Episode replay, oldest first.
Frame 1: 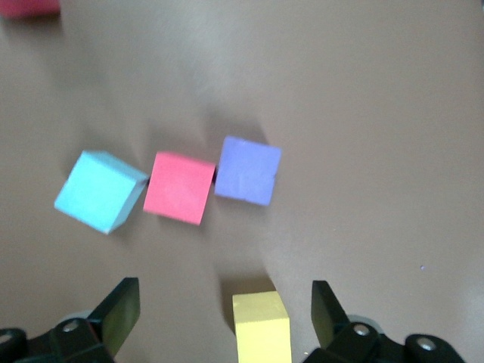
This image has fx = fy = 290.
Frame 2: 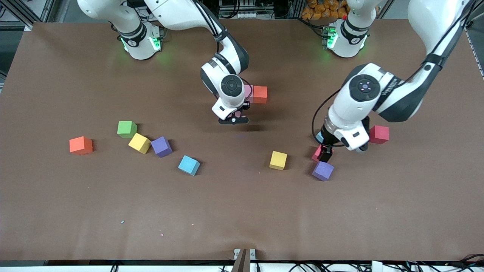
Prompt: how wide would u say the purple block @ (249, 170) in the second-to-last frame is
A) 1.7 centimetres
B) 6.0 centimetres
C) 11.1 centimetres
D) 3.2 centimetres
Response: B

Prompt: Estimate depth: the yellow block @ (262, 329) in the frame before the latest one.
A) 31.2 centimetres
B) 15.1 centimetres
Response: A

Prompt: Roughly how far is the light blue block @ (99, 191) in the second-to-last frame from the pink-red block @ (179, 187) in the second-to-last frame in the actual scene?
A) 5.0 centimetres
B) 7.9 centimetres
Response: B

